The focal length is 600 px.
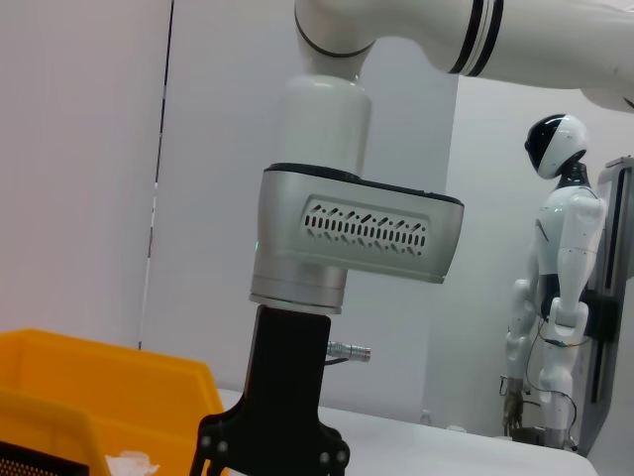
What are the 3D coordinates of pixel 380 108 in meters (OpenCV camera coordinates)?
(0.093, -0.174, 0.796)

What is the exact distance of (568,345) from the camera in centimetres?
169.9

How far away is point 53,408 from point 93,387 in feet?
0.483

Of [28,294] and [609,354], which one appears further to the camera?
[609,354]

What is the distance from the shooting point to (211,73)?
0.841m

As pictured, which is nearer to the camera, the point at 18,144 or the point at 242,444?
the point at 242,444

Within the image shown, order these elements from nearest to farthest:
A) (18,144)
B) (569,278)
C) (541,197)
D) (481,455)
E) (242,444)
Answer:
(242,444), (18,144), (481,455), (569,278), (541,197)

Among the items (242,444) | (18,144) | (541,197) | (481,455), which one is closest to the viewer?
(242,444)

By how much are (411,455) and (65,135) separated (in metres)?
0.503

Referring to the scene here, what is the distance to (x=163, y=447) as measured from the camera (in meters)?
0.473

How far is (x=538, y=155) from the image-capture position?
204.0cm

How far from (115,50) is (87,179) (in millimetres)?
162

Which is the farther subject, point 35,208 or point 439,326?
point 439,326

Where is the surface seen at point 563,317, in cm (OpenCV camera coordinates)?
(72.5, 22.2, 174.9)

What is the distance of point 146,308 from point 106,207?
0.180 meters

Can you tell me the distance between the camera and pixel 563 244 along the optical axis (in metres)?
1.811

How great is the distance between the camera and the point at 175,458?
0.468 meters

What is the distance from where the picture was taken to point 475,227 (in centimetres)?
248.4

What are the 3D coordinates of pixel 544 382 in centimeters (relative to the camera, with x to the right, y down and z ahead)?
(66.2, 40.2, 172.6)

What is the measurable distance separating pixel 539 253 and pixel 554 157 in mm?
319

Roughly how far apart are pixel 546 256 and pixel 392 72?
1367mm

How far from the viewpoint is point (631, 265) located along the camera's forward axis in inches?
72.43

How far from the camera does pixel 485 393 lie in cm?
246.9
